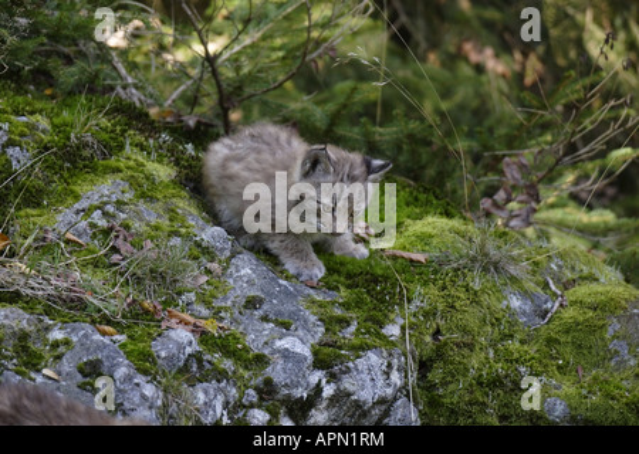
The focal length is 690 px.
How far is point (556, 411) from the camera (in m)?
4.43
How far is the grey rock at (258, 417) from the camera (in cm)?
385.5
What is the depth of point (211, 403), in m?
3.77
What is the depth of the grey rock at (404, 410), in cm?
440.2
